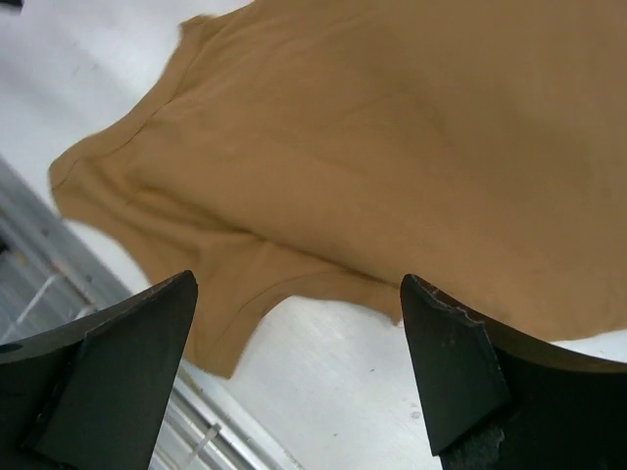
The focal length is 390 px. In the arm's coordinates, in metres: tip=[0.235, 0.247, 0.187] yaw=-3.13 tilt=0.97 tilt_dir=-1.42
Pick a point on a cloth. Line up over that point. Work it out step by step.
Cloth: at (323, 149)
Where the gripper would land: (346, 275)
Gap right in the picture ≈ -0.020 m
Gap up in the picture ≈ 0.105 m
Picture right, in the arm's axes = (cos(yaw), sin(yaw)) = (cos(-3.13), sin(-3.13)) = (-1.000, -0.012)
Picture up, in the arm's axes = (-sin(yaw), cos(yaw)) = (0.012, -1.000)
Move = gap right × picture right + gap up × picture up = -0.020 × (-1.000, -0.012) + 0.105 × (0.012, -1.000) = (0.021, -0.105) m
Target = tip + move = (0.235, 0.247) + (0.021, -0.105) = (0.256, 0.142) m
Distance to move = √(0.021² + (-0.105)²) = 0.107 m
Lined up before the move (within 0.02 m)? 0.107 ≥ 0.02, so no
